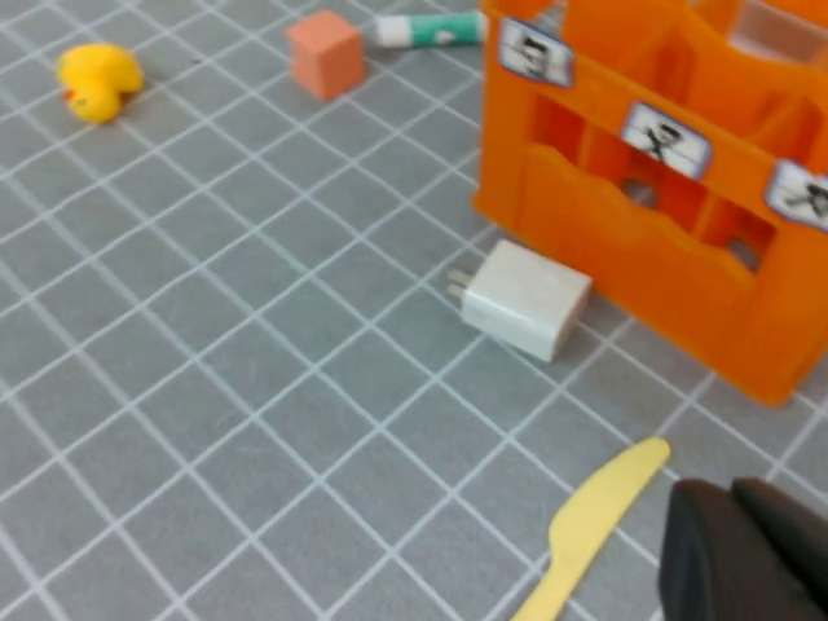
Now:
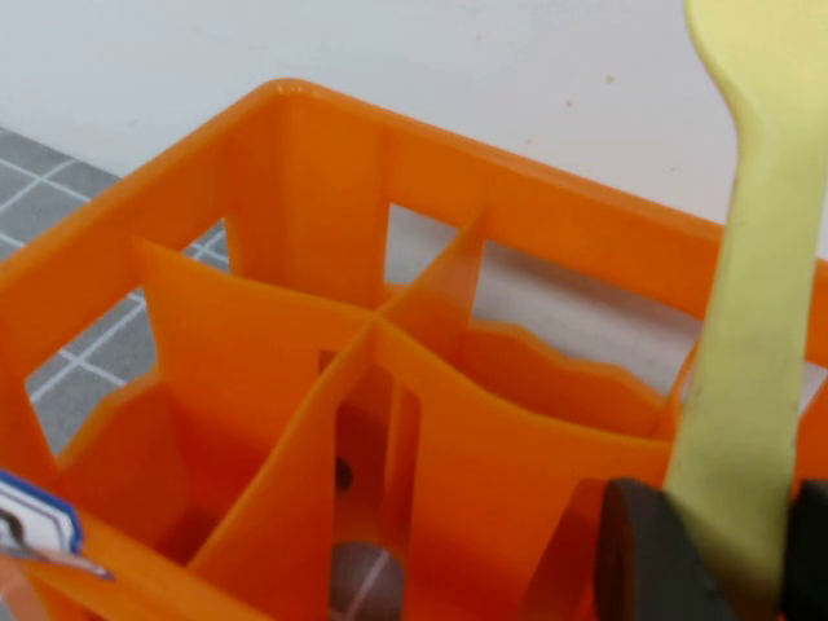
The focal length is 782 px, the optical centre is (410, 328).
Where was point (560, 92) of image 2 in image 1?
out of view
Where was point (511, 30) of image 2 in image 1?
out of view
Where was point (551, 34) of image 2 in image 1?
out of view
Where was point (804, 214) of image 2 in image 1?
out of view
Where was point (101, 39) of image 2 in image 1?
out of view
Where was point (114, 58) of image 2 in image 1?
out of view
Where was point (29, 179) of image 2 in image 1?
out of view
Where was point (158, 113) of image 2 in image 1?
out of view
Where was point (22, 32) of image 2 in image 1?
out of view
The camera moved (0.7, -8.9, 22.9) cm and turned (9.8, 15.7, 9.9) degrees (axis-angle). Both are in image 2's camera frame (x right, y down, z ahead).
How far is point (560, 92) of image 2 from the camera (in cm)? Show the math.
Match in image 1: out of view, so can't triangulate
Depth ≈ 27.4 cm
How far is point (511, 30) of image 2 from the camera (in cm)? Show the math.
Match in image 1: out of view, so can't triangulate
Depth ≈ 26.6 cm
